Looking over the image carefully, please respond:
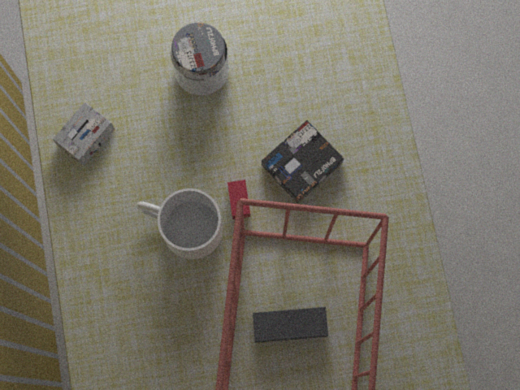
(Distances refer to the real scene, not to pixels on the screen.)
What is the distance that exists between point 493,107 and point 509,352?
1.705ft

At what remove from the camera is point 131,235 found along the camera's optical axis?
4.433 feet

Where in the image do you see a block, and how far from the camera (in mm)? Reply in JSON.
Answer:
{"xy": [290, 324], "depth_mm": 1295}

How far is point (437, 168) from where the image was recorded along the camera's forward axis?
2.037 metres

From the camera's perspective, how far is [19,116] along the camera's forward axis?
6.501ft

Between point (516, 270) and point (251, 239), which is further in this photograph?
point (516, 270)

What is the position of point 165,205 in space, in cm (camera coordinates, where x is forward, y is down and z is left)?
(129.4, 1.5, 12.7)

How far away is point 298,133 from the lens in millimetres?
1354

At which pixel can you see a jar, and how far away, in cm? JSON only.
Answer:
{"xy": [200, 58], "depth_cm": 130.6}

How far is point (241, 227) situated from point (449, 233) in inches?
32.43

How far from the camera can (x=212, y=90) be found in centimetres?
137.9

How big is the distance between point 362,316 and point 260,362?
154 mm

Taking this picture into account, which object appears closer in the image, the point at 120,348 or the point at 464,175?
the point at 120,348

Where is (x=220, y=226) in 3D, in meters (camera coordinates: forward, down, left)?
(1.289, 0.042, 0.053)

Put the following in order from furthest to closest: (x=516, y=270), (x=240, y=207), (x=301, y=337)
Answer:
(x=516, y=270), (x=301, y=337), (x=240, y=207)

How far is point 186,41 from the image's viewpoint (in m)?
1.311

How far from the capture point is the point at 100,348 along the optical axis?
131.7 centimetres

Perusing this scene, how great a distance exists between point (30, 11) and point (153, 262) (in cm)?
42.1

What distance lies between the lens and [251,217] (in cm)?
135.7
